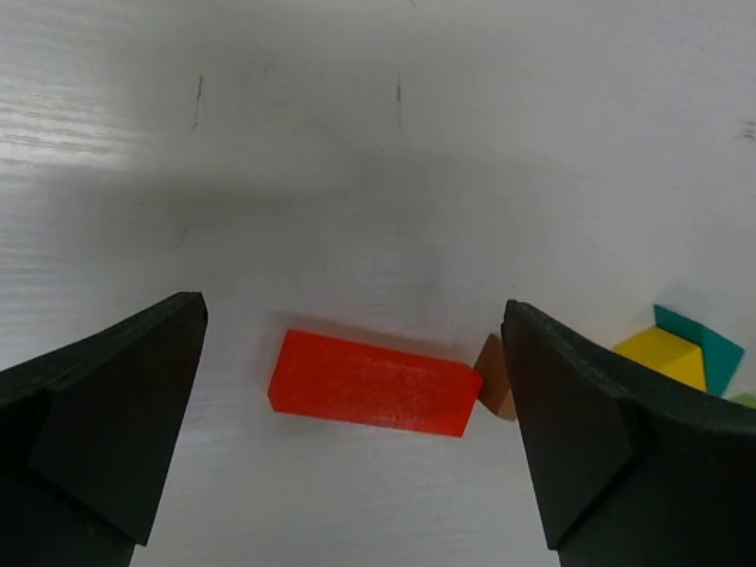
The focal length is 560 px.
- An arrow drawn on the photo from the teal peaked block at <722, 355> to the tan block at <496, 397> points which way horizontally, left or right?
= left
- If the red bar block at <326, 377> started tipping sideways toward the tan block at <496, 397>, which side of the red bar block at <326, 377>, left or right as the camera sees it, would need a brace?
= right
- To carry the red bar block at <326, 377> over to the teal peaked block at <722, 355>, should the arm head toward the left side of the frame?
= no
